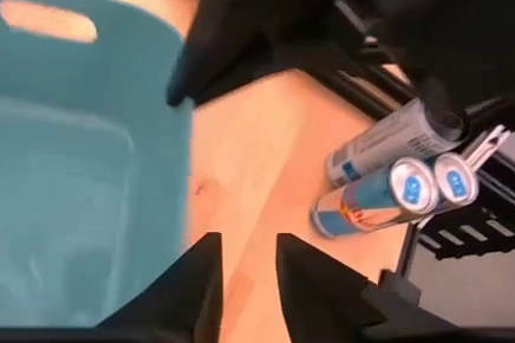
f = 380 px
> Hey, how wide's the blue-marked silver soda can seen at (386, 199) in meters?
0.051 m
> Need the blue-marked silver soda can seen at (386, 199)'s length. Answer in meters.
0.134 m
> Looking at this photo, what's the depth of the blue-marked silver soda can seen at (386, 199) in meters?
0.339 m
